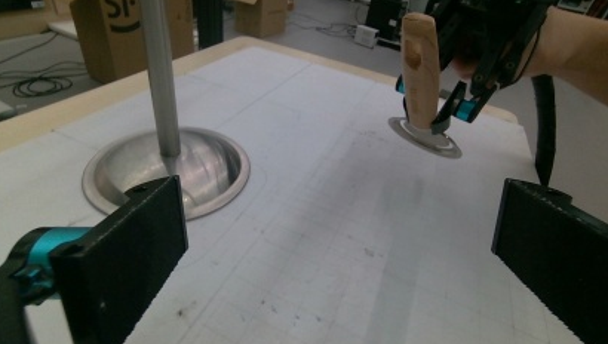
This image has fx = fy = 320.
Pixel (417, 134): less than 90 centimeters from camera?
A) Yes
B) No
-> A
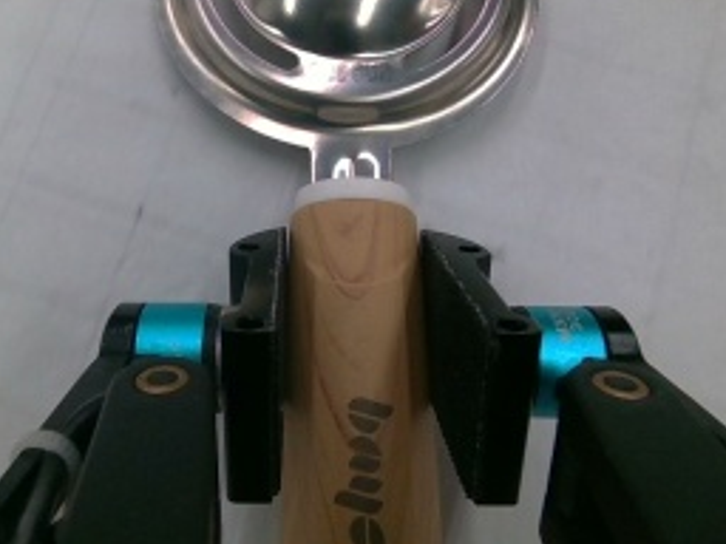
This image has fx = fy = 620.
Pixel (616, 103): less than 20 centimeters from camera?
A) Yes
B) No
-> A
